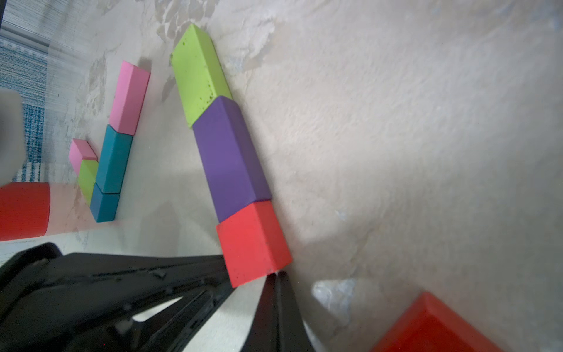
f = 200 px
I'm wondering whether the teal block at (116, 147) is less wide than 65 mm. Yes
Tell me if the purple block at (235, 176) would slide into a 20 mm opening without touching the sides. No
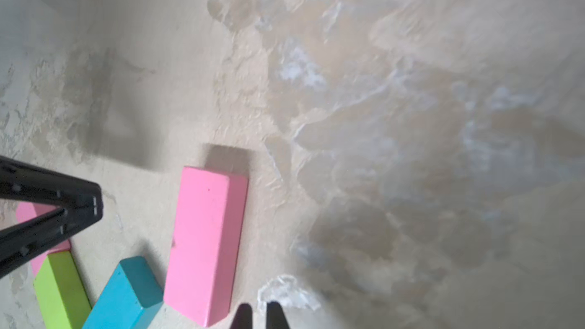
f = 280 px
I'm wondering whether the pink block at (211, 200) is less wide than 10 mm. No
